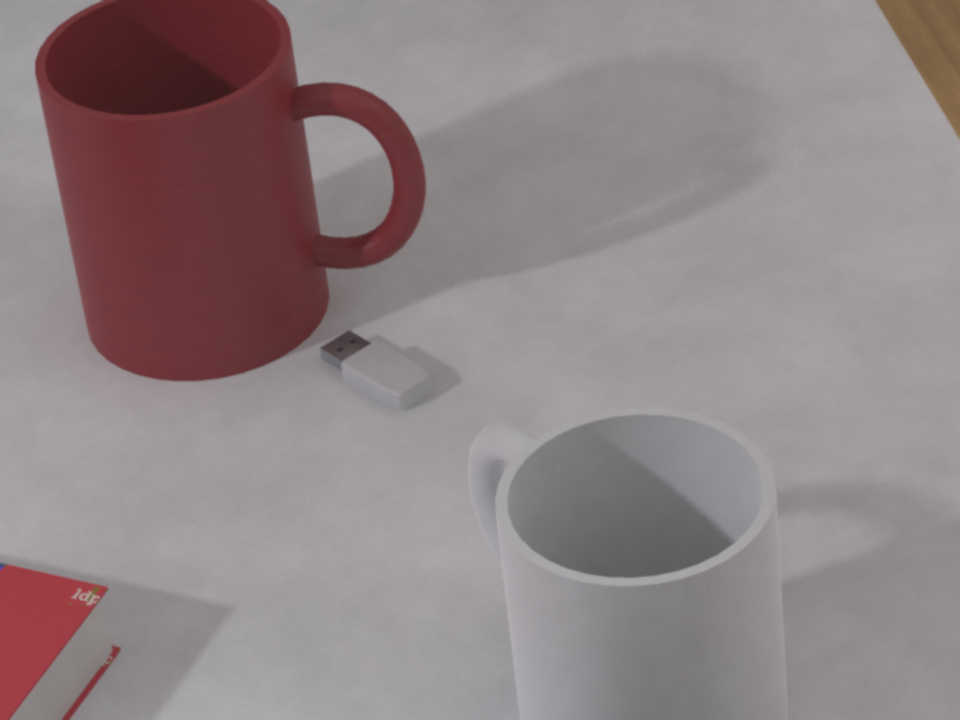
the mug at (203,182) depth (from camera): 0.979 metres
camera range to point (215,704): 0.903 metres
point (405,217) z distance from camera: 1.010 metres
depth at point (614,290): 1.038 metres
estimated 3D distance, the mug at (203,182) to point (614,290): 0.139 metres
